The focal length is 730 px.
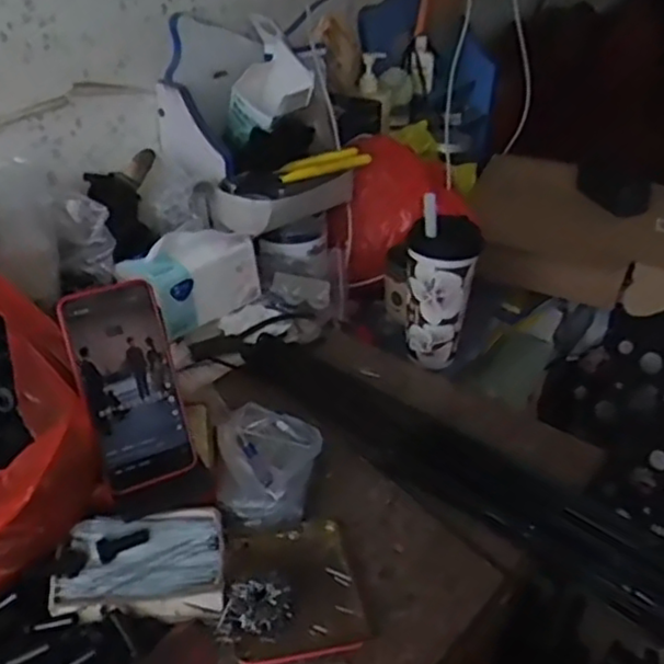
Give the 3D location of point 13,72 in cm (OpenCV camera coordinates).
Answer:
(-35.7, -29.1, 79.5)

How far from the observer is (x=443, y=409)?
75.4 cm

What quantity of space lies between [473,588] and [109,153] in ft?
2.29

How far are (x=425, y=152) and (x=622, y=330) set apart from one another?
0.49 m

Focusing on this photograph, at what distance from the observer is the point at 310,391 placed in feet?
2.55

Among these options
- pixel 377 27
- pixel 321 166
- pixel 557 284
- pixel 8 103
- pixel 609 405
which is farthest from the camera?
pixel 609 405

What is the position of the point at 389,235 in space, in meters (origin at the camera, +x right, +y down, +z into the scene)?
(0.078, -0.131, 0.984)

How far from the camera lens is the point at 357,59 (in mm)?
1174

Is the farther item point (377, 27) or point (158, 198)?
point (377, 27)

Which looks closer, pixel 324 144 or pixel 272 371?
pixel 272 371

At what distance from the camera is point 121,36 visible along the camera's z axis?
2.896ft

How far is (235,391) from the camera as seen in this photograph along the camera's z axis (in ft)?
2.71

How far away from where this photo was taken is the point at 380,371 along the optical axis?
0.83 m

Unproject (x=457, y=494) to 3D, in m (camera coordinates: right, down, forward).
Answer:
(0.113, 0.147, 0.666)

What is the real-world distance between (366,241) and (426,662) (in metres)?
0.60

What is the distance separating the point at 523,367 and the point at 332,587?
68.2cm

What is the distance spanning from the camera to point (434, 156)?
1180mm

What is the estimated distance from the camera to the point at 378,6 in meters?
1.24

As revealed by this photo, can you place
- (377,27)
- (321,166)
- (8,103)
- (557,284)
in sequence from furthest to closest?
(377,27) → (557,284) → (321,166) → (8,103)

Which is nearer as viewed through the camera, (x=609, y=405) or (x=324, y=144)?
(x=324, y=144)

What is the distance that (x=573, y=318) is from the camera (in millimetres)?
1389

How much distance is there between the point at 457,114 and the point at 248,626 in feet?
3.48

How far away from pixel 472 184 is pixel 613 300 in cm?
28.8
